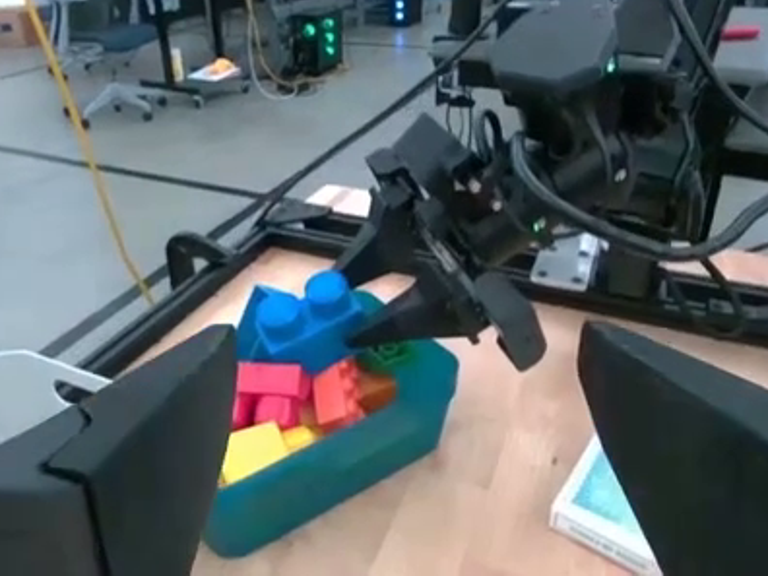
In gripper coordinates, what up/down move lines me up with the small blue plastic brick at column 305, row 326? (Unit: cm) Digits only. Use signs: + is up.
-13.1

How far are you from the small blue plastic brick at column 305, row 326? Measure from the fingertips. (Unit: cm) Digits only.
28.4

